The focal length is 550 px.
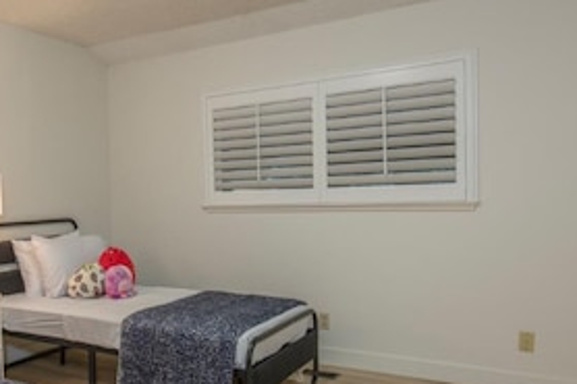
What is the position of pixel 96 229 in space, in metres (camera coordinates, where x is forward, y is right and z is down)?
(4.54, -1.69, 0.33)

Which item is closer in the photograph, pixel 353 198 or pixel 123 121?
pixel 353 198

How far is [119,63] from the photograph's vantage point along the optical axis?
4.68 meters

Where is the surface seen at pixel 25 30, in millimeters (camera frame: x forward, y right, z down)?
(3850, -2002, -1246)

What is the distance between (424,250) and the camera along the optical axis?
384cm

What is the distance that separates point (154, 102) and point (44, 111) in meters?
0.95

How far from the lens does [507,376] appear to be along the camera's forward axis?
3677 millimetres

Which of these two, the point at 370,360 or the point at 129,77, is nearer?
the point at 370,360

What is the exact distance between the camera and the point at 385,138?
3900 millimetres

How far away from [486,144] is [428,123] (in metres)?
0.35

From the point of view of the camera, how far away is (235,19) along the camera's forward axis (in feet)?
13.2

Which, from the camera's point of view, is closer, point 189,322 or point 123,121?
point 189,322

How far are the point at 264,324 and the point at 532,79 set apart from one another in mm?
2108

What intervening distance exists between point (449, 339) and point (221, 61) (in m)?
2.54

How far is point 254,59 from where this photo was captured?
167 inches

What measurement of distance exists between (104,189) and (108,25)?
1453 millimetres

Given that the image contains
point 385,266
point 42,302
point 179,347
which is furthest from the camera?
point 385,266

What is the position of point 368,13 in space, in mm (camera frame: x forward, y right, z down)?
(3936, 464, -1181)

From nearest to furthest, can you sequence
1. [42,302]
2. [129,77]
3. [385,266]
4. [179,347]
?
1. [179,347]
2. [42,302]
3. [385,266]
4. [129,77]

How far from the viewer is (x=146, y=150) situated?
15.1 ft

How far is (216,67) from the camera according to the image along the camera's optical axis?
436 centimetres

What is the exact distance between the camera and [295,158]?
4.13 meters

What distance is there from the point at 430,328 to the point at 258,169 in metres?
1.58
